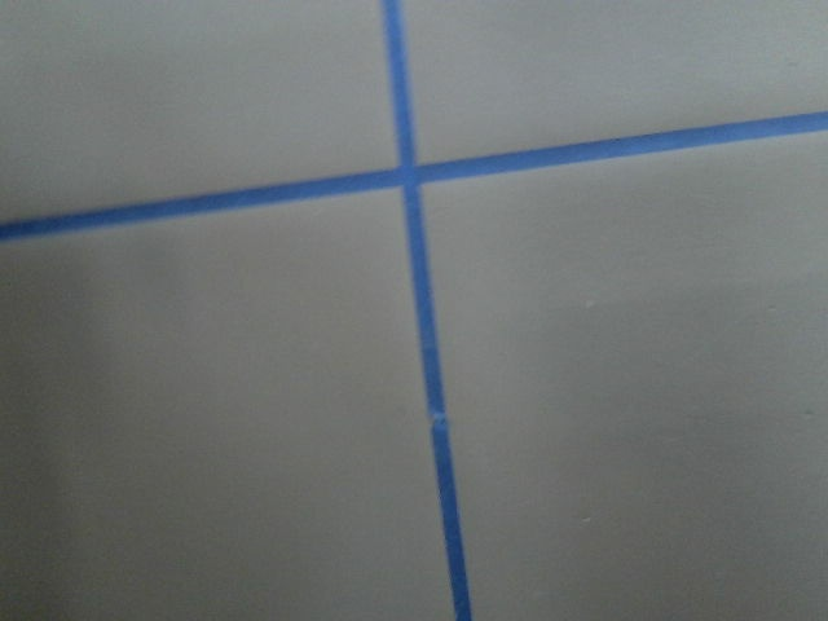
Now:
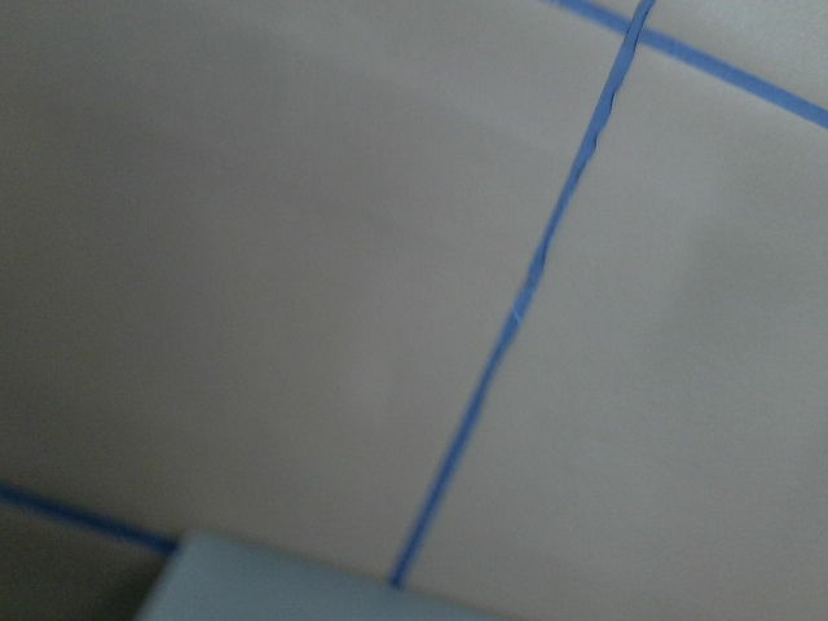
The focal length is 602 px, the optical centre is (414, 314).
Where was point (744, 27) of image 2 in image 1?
out of view
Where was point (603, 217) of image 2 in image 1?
out of view
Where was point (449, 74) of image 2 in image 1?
out of view
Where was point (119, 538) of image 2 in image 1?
out of view
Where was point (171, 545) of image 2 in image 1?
out of view
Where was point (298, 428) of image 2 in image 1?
out of view
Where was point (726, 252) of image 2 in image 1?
out of view
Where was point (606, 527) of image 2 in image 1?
out of view
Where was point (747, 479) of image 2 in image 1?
out of view
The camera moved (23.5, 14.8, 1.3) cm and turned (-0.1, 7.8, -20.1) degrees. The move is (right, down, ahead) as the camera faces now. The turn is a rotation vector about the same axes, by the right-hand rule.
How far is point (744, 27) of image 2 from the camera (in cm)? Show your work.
Match in image 1: out of view, so can't triangulate
Depth by eye ≈ 35.4 cm
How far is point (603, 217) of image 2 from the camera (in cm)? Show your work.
Match in image 1: out of view, so can't triangulate
Depth by eye ≈ 36.0 cm
